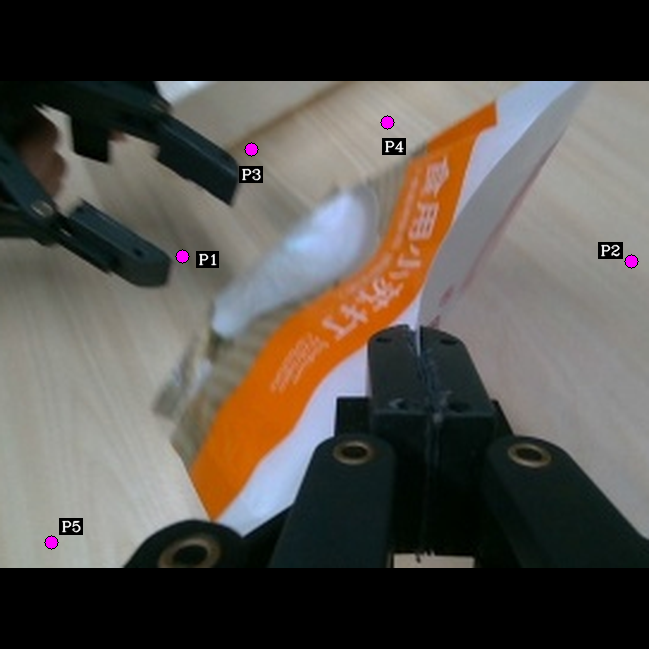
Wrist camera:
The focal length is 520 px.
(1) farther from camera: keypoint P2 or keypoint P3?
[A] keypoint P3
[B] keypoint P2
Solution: [A] keypoint P3
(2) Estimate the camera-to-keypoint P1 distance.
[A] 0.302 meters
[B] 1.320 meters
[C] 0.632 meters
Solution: [A] 0.302 meters
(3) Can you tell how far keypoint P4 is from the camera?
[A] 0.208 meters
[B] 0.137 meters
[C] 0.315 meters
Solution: [C] 0.315 meters
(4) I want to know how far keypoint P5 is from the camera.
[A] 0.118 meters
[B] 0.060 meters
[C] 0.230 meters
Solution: [C] 0.230 meters
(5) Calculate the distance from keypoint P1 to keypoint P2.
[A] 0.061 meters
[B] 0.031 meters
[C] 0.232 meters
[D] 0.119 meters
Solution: [C] 0.232 meters
